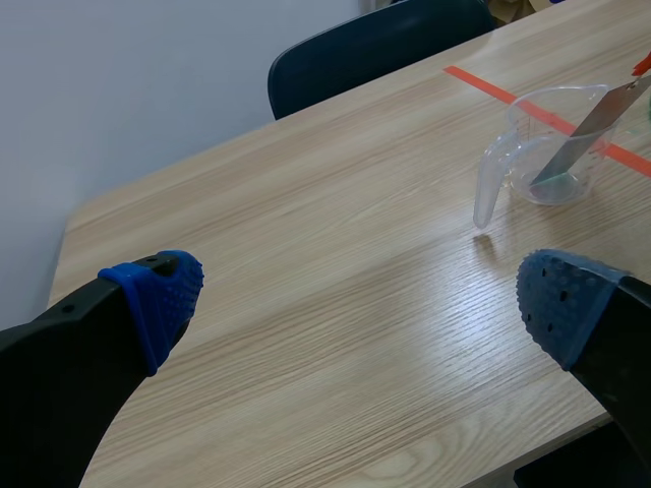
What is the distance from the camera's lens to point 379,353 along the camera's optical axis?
34.4 cm

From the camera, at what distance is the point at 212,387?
361 mm

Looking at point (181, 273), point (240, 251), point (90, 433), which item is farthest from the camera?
point (240, 251)

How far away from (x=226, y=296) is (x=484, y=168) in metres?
0.292

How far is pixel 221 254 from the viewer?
481 millimetres

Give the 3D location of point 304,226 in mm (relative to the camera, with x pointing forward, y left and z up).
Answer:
(479, 29, 31)

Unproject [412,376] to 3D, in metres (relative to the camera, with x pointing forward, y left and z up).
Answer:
(0.322, -0.067, -0.101)

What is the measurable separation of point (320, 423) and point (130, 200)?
48.5 cm

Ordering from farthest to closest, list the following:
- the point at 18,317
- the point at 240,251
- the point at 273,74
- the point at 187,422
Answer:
the point at 273,74
the point at 18,317
the point at 240,251
the point at 187,422

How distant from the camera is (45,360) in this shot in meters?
0.064

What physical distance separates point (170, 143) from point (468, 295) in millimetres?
690

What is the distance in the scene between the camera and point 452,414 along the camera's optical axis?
0.970ft

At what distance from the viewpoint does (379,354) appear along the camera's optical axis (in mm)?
343

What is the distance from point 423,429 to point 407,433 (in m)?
0.012

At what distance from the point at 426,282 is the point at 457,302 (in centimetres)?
3.6

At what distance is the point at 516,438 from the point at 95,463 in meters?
0.341

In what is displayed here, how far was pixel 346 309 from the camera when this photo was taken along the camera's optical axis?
38.3cm

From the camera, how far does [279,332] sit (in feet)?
1.260

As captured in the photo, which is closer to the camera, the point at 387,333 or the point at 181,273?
the point at 181,273

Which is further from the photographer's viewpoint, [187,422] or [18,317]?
[18,317]

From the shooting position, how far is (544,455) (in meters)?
0.285

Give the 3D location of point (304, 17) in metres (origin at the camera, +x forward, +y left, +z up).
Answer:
(0.939, 0.058, 0.556)

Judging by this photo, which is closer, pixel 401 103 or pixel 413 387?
pixel 413 387
